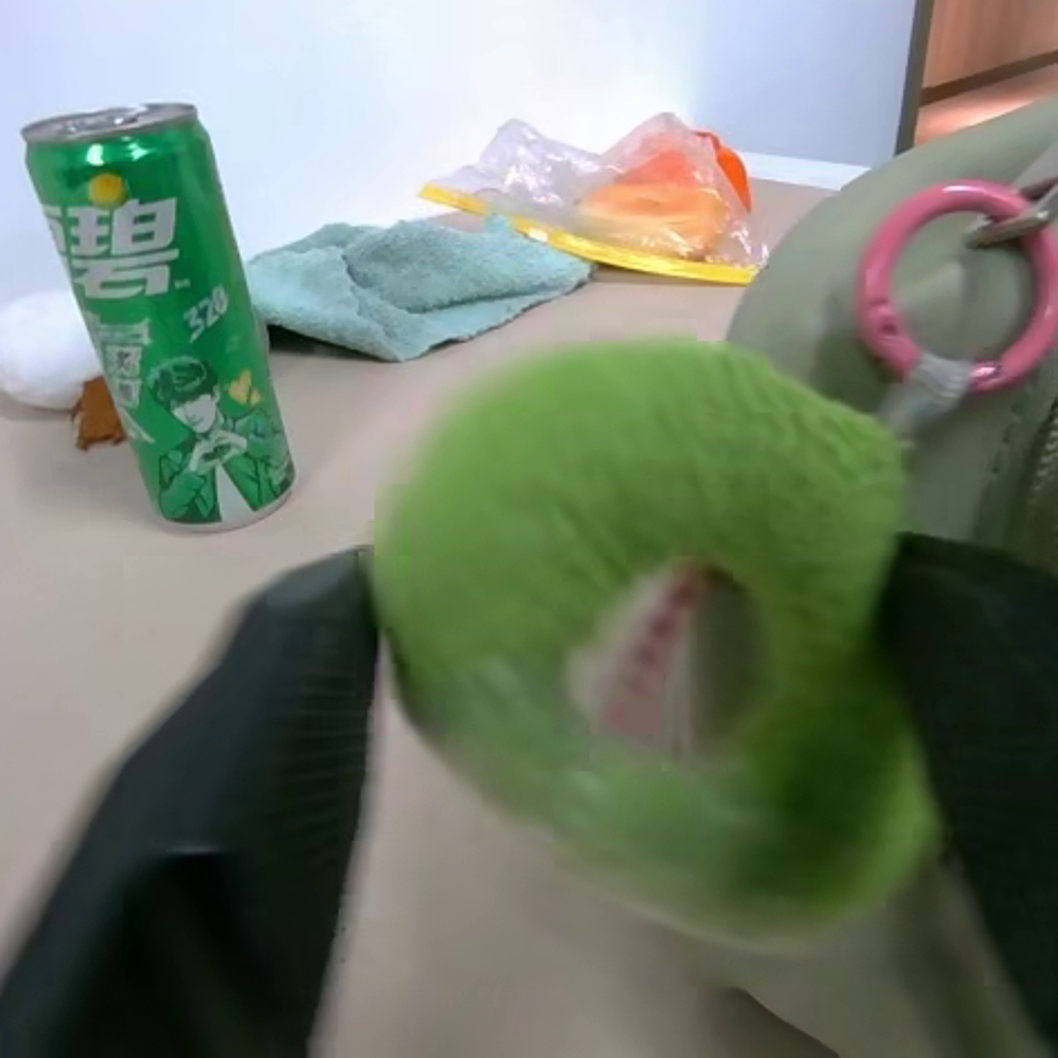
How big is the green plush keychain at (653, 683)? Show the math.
Real span: about 6.5 cm
Edges: (620, 345), (676, 916)
Span in the image = sqrt((676 - 620)^2 + (916 - 345)^2) = 574 px
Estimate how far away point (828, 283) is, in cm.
11.2
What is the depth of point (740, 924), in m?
0.102
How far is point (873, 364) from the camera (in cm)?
10.7
